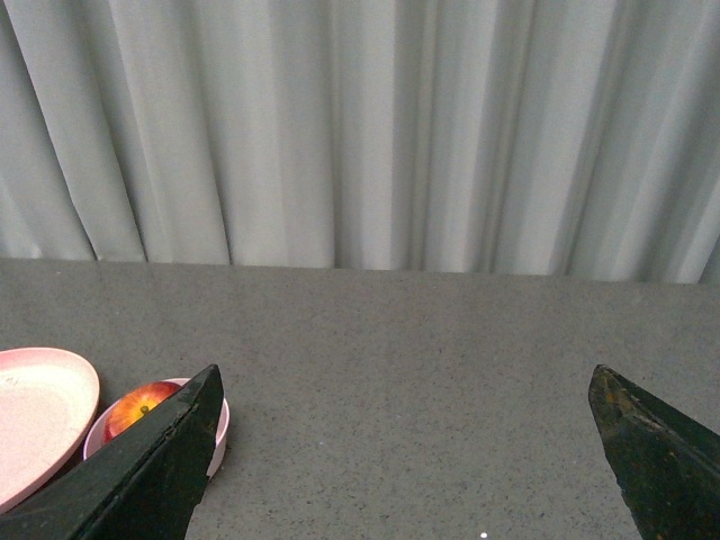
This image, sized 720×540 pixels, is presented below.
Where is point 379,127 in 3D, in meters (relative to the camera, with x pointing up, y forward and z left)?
(0.210, 0.636, -0.027)

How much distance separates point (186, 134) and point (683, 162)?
2.361 feet

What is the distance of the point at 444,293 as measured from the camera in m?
0.680

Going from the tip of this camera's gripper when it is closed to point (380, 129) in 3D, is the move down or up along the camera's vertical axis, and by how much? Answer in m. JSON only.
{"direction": "up", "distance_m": 0.230}

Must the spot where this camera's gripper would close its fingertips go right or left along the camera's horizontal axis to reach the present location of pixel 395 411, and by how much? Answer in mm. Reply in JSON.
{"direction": "right", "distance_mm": 29}

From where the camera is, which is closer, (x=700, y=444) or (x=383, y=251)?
(x=700, y=444)

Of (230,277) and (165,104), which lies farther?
(230,277)

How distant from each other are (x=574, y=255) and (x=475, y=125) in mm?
302

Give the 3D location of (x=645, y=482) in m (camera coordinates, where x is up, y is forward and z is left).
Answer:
(-0.038, 0.082, -0.053)

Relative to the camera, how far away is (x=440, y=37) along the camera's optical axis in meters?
0.602

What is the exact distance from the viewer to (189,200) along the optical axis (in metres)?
0.689

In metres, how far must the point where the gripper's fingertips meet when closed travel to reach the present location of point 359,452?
0.362

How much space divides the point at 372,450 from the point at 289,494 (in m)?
0.087

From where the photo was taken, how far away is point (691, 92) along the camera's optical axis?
580mm

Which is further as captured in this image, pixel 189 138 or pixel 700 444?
pixel 189 138

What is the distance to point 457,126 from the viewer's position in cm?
64.6

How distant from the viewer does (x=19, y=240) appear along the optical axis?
0.760 meters

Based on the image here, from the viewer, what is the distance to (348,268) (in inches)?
30.70

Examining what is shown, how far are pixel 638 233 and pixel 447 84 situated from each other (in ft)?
1.235

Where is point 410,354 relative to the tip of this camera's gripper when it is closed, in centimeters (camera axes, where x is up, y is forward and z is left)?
(-7.5, 45.2, -5.3)

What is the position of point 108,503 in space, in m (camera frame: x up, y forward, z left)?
(-0.032, 0.062, 0.035)

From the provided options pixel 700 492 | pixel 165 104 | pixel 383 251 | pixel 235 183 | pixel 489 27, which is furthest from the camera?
pixel 383 251

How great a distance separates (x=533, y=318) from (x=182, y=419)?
607 millimetres

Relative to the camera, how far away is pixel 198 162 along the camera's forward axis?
0.658 meters

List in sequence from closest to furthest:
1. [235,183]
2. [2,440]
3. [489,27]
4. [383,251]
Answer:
[2,440] → [489,27] → [235,183] → [383,251]

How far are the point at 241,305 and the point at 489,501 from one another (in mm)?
416

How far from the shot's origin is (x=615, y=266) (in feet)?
2.392
